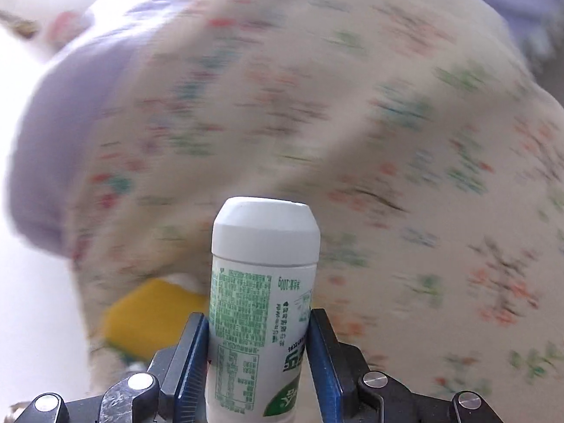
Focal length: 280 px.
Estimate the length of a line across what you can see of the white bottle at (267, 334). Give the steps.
Real size ≈ 3.6 cm
Edges: (208, 330), (305, 338)
Size in pixels = sqrt((305 - 208)^2 + (338 - 330)^2) = 97 px
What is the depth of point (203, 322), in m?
0.102
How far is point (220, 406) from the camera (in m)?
0.095
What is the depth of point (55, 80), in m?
0.167
